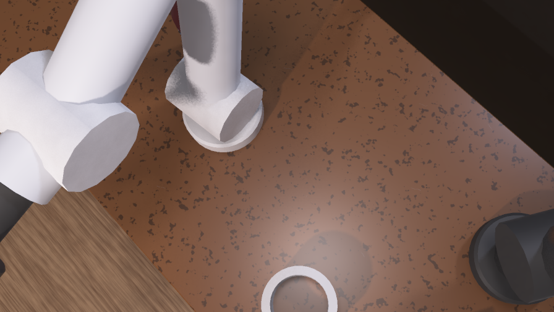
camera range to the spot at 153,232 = 81.2 cm
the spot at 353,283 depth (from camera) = 77.3 cm
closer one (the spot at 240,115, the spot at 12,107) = The spot at 12,107
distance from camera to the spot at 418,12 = 116.6 cm
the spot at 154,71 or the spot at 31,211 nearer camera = The spot at 154,71
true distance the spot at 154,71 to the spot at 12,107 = 40.9 cm
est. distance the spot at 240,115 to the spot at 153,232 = 22.1 cm
